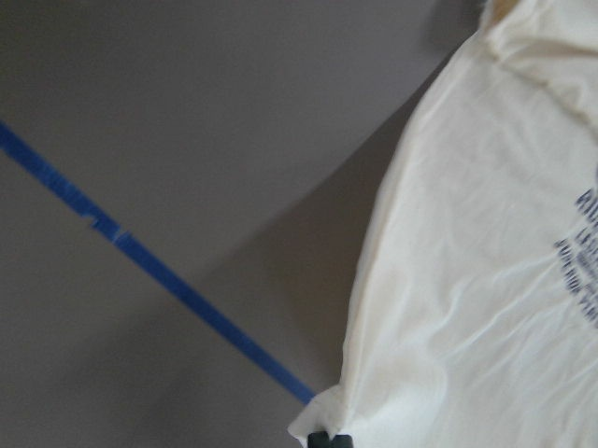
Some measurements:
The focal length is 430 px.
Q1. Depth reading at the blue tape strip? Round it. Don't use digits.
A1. Twenty-one centimetres.

